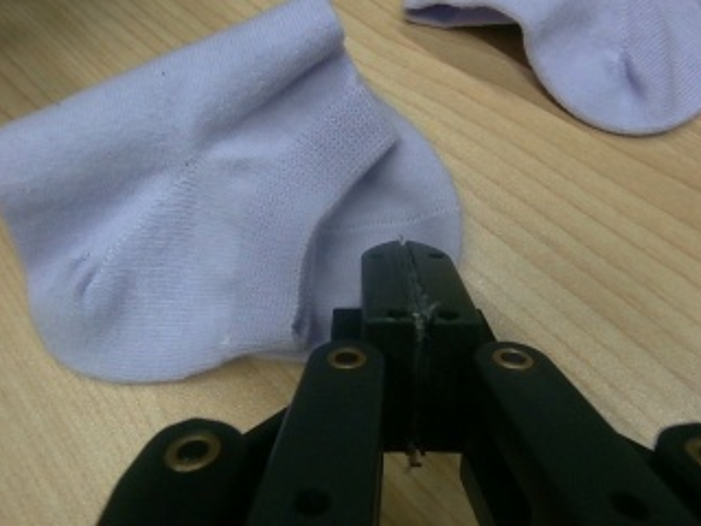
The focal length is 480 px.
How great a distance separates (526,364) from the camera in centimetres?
6.9

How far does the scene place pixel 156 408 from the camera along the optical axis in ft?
0.35

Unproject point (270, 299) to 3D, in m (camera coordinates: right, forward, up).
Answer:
(-0.016, 0.095, -0.007)

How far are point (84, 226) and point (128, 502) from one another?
8.1cm

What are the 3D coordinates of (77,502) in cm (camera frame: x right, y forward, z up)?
(-5.7, 10.0, -5.0)

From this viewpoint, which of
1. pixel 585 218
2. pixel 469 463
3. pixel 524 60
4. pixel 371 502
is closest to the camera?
pixel 371 502

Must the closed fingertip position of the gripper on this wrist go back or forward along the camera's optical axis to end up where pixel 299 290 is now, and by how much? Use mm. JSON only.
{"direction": "back", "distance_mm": 20}

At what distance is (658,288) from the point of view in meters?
0.11

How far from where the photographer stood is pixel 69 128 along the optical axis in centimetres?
10.4

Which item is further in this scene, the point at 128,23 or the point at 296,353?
the point at 128,23

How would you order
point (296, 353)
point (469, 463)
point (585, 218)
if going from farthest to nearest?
point (585, 218)
point (296, 353)
point (469, 463)

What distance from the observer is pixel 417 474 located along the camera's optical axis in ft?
0.31

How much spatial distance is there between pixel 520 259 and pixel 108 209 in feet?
0.33

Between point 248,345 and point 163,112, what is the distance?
0.179ft

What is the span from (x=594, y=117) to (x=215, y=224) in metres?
0.11

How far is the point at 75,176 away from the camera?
0.10 meters

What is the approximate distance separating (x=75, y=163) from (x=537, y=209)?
111mm

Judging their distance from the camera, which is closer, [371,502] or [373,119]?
[371,502]

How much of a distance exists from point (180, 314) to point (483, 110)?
100mm

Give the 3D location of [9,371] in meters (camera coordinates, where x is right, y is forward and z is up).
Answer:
(-0.081, 0.113, -0.026)

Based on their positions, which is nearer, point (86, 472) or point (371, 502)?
point (371, 502)

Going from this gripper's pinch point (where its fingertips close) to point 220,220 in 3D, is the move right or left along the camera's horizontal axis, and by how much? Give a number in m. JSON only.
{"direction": "left", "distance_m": 0.040}

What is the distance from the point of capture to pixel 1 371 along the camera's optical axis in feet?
0.37

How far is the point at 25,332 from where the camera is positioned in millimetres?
117

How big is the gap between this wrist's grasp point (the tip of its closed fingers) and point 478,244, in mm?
27

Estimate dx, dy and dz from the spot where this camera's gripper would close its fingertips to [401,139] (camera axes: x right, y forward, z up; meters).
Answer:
(0.003, 0.001, 0.036)

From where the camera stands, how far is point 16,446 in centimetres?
10.5
